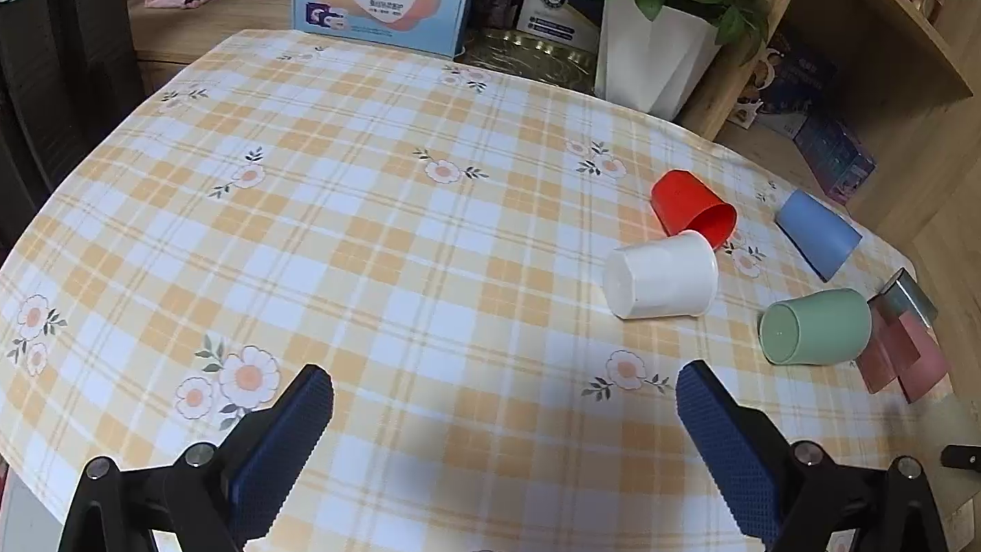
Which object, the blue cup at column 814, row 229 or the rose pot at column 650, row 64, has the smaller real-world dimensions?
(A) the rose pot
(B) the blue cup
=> B
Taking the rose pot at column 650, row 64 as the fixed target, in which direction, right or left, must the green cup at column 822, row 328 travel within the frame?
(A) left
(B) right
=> A
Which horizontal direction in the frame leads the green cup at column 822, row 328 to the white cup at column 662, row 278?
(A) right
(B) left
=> B
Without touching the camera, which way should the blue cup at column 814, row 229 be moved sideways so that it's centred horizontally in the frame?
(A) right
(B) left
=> B
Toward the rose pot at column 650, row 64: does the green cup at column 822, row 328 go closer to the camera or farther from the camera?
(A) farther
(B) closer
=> A
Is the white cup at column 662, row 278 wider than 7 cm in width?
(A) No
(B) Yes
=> A
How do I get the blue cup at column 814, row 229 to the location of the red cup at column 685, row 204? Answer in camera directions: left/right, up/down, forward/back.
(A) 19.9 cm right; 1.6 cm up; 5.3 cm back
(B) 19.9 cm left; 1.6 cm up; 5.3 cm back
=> B
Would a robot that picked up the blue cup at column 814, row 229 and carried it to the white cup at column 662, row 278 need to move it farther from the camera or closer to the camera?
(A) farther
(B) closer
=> B
